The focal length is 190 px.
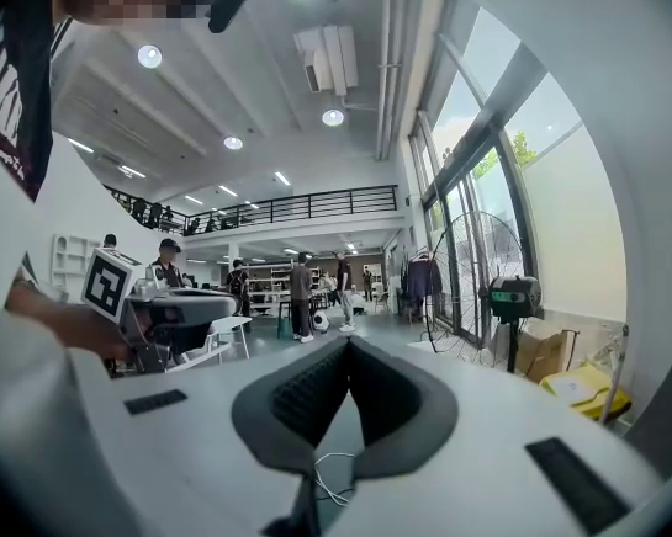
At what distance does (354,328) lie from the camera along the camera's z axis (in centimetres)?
382.8

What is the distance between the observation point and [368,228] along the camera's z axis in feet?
15.76

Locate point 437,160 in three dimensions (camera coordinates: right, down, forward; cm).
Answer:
(178.3, -187.9, 266.0)

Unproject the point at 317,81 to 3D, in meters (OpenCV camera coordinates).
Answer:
(-0.396, -3.297, 2.348)

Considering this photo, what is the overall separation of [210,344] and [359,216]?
4.26 meters

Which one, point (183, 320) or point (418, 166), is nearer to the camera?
point (183, 320)

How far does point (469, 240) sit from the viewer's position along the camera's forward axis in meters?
2.08

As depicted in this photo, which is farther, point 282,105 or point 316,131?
point 316,131

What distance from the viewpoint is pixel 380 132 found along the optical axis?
3873 mm

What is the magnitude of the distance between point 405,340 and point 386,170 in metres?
4.63

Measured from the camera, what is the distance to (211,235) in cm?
543.7

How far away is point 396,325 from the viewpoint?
3699 millimetres

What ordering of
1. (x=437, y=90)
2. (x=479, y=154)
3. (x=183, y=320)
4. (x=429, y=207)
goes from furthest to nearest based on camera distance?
(x=429, y=207)
(x=437, y=90)
(x=479, y=154)
(x=183, y=320)

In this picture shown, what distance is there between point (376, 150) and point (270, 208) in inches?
143.04

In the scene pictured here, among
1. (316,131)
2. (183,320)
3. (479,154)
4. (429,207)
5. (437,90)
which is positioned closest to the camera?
(183,320)

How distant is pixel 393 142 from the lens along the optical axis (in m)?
4.22

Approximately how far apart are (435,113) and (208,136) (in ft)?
20.22

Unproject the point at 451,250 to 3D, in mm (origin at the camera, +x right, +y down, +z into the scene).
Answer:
(1844, -251, 2631)

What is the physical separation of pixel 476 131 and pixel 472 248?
142.1cm

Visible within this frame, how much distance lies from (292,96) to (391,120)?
2502 mm

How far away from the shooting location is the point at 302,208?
5259 millimetres

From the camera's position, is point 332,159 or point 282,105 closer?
point 282,105

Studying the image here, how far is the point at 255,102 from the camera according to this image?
344.2 cm
